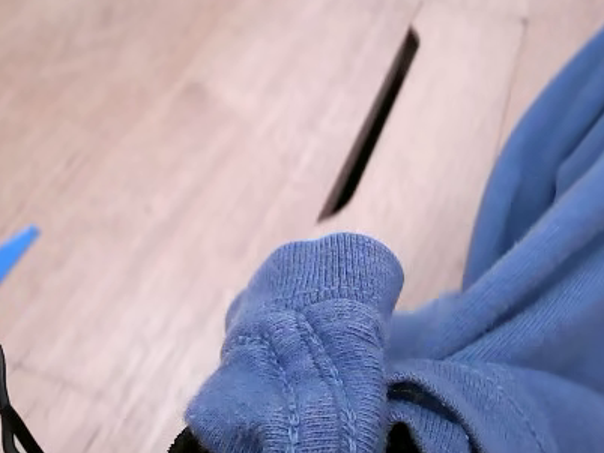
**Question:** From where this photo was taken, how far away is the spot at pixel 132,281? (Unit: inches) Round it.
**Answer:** 11 inches

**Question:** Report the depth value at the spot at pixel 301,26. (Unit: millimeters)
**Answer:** 418 millimeters

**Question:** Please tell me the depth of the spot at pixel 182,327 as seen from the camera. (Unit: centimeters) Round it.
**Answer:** 26 centimeters

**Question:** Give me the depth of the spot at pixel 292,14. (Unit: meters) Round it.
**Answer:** 0.43 meters

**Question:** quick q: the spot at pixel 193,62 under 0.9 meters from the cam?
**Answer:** yep

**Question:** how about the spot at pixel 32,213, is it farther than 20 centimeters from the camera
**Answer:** yep

